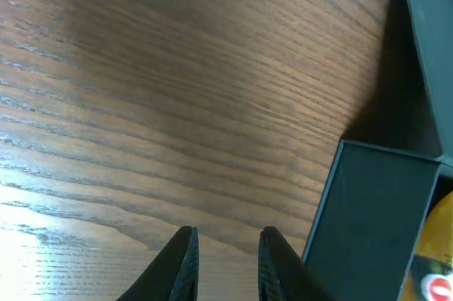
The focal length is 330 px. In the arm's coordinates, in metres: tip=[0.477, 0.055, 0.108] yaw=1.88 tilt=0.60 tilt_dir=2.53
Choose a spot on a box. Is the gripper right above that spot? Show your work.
Box: pixel (377, 217)
Going straight down, the gripper lands at: (129, 163)
Error right in the image ~ 0.157 m
Error up in the image ~ -0.044 m
Image right, in the arm's axes = (cos(yaw), sin(yaw)) = (cos(1.88), sin(1.88)) = (-0.304, 0.953)
Image up, in the arm's axes = (-sin(yaw), cos(yaw)) = (-0.953, -0.304)
Move = error right * image right + error up * image up = 0.157 * (-0.304, 0.953) + (-0.044) * (-0.953, -0.304) = (-0.006, 0.163) m
Target = tip + move = (0.477, 0.055) + (-0.006, 0.163) = (0.471, 0.218) m
Length of the move = sqrt((-0.006)**2 + 0.163**2) = 0.163 m
Lined up (within 0.02 m)? 0.163 >= 0.02, so no
